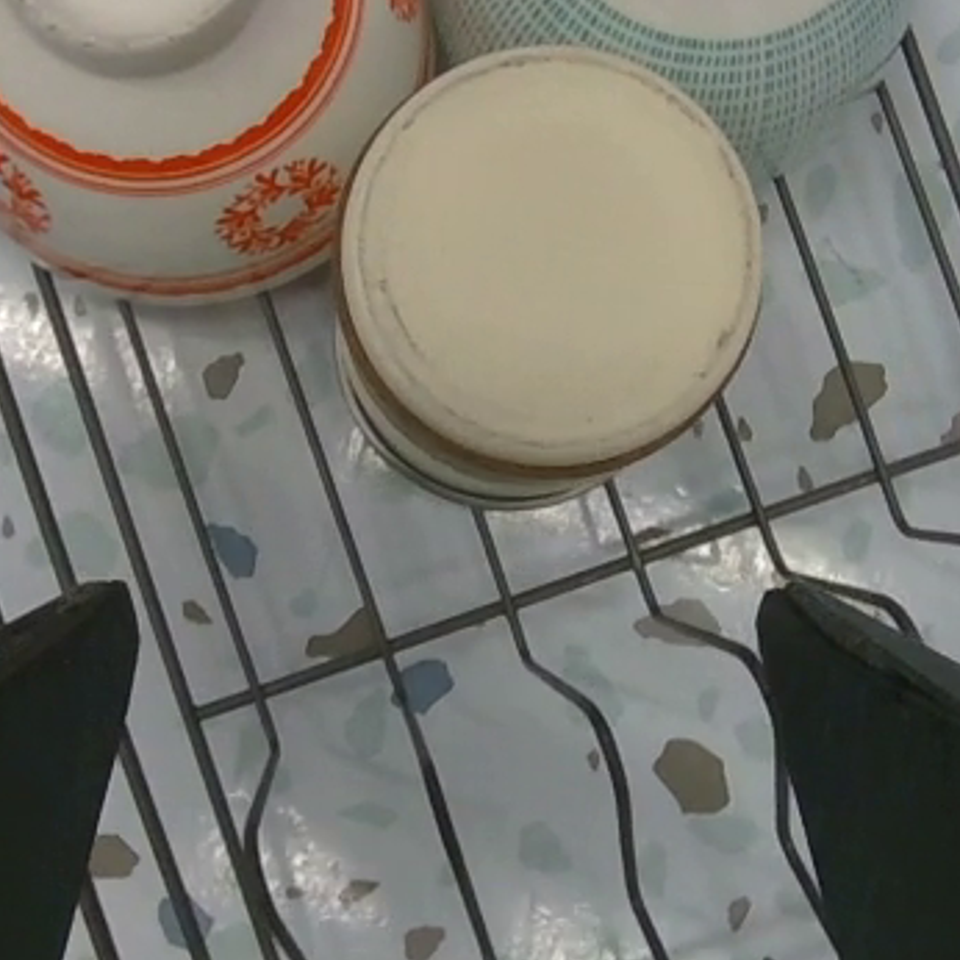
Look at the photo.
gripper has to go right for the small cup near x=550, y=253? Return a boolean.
true
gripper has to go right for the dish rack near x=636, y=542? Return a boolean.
true
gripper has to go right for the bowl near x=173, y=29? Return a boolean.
false
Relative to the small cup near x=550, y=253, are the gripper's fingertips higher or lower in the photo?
The gripper's fingertips are lower in the photo.
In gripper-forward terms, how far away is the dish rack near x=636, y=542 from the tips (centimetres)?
The forward distance from the fingertips along the gripper's axis to the dish rack near x=636, y=542 is 8.0 cm.
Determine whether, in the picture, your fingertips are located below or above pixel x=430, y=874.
In the picture, the fingertips are above pixel x=430, y=874.
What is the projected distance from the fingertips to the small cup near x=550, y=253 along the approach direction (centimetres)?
To be level with the small cup near x=550, y=253, the gripper must still advance 4.8 cm.
